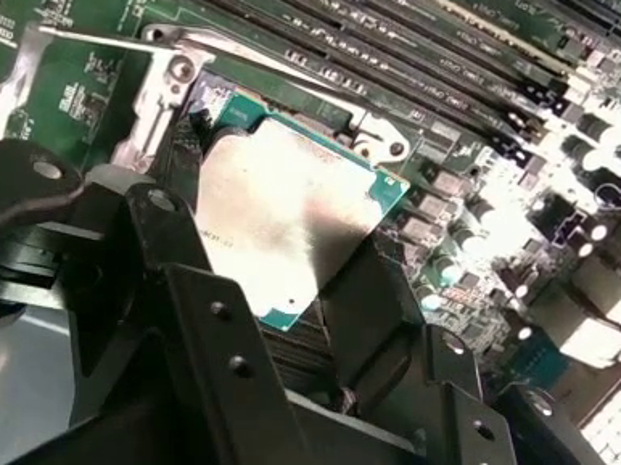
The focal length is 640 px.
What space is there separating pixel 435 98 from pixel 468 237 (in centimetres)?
5.6

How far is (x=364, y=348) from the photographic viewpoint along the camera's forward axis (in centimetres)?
13.9

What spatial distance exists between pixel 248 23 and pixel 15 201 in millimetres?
135

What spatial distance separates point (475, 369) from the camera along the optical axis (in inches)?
4.85

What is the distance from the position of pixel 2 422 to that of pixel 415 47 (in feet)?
0.607

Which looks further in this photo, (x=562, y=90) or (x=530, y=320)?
(x=530, y=320)

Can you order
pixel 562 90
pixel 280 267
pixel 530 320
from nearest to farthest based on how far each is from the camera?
pixel 280 267, pixel 562 90, pixel 530 320

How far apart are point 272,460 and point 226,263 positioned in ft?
0.273

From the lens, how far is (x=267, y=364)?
3.29 inches

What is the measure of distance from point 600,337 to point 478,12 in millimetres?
131

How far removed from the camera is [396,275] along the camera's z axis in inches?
5.78

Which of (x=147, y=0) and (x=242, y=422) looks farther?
(x=147, y=0)

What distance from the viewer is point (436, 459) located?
95 mm

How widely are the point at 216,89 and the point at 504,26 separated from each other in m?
0.098

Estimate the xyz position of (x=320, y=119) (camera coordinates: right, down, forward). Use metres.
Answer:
(0.003, -0.040, 0.228)

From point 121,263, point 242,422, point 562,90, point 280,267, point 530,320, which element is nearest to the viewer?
point 242,422

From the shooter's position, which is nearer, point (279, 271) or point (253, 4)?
point (279, 271)

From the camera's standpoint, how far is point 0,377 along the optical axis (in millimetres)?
211

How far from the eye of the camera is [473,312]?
0.279m

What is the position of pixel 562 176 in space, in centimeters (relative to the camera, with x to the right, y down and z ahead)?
(9.5, -2.1, 25.5)

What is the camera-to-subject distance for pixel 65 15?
199 millimetres

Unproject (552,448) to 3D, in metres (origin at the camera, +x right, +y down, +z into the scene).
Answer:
(0.040, 0.036, 0.109)

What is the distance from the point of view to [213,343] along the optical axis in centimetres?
8.2
